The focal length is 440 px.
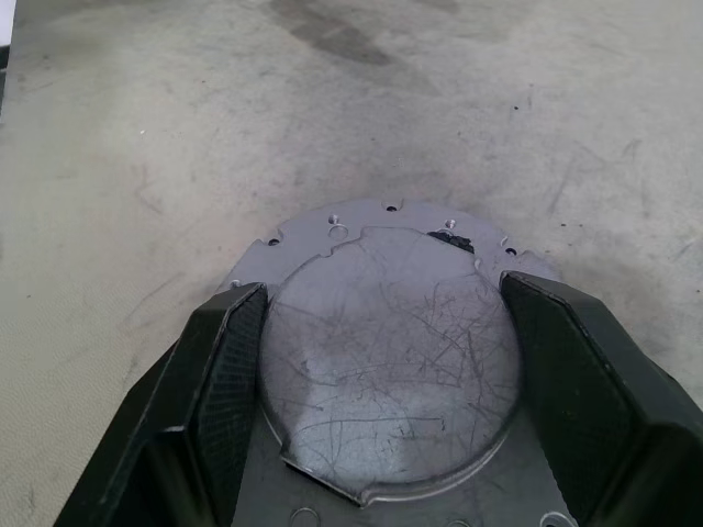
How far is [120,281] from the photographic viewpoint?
0.417ft

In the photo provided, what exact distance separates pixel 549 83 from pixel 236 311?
15.7cm

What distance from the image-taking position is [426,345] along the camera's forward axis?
0.092 metres

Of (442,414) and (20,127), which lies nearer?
(442,414)

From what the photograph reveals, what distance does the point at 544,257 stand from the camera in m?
0.129

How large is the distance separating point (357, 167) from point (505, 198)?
0.051 metres

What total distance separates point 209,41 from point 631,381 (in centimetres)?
20.5

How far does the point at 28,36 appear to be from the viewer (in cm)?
20.2

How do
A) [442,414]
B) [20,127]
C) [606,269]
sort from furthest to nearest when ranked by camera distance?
1. [20,127]
2. [606,269]
3. [442,414]

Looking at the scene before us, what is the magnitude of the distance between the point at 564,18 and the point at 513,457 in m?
0.198

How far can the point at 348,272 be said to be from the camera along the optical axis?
0.104m

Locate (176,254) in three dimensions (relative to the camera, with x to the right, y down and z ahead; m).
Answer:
(-0.052, -0.003, 0.133)

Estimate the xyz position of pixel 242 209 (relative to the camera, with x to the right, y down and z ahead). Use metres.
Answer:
(-0.034, -0.018, 0.143)

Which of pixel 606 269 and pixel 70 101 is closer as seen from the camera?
pixel 606 269

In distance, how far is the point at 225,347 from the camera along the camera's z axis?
0.074 metres

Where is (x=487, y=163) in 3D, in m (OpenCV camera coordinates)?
(0.049, -0.035, 0.150)

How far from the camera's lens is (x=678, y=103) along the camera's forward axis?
0.531ft

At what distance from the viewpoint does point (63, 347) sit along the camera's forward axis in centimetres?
11.5

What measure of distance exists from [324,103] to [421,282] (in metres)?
0.099

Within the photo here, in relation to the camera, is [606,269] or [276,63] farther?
[276,63]

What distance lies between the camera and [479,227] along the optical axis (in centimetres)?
11.4

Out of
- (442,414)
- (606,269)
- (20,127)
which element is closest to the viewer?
(442,414)

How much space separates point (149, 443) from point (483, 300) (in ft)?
0.240
